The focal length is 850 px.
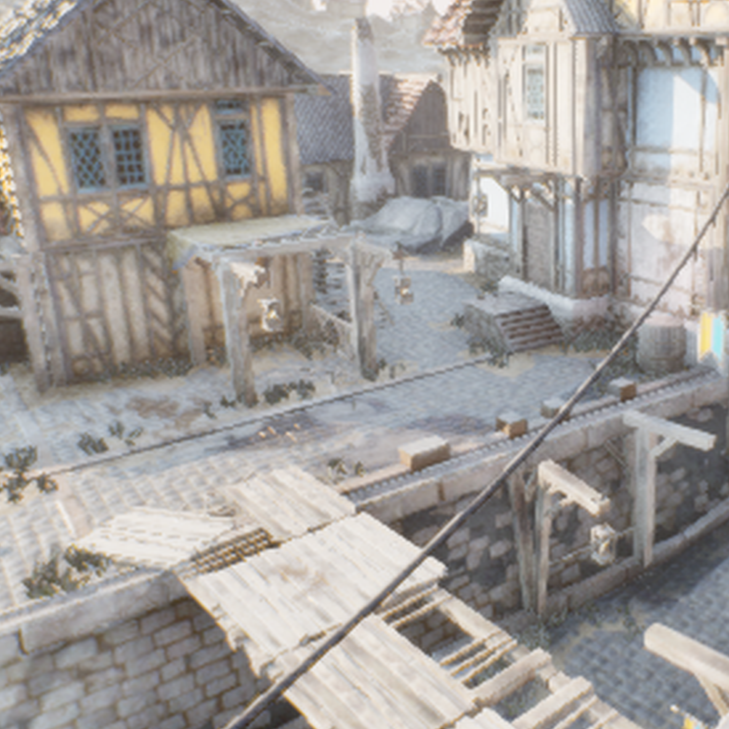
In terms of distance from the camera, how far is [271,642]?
10.1 metres

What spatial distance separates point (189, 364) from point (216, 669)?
847 cm

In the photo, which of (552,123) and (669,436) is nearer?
(669,436)

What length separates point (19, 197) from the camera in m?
18.2

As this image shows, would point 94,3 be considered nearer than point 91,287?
Yes

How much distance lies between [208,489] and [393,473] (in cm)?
297

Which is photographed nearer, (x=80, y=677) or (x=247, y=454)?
(x=80, y=677)

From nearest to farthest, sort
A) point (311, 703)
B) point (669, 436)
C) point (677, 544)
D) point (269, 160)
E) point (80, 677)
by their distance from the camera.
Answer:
point (311, 703), point (80, 677), point (669, 436), point (677, 544), point (269, 160)

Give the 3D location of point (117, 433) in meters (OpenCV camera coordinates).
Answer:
(-4.22, 1.17, 16.46)

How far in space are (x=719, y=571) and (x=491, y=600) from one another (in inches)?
190

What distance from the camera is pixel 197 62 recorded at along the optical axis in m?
18.7

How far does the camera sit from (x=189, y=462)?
15473 millimetres

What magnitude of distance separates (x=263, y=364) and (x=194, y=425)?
133 inches

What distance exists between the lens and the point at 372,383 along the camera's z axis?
18344 millimetres

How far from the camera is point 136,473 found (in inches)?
602

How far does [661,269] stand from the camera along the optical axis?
1810 cm

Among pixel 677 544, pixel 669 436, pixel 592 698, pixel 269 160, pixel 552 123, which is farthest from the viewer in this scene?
pixel 269 160

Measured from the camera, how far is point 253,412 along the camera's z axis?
17.4m

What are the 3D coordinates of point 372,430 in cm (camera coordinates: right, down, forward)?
(28, 118, 1601)

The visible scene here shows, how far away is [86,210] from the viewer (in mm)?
18817

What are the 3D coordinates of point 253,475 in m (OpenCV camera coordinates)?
(-1.68, 1.79, 14.74)

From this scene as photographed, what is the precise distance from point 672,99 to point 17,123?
1310cm

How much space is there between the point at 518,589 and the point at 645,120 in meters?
10.2
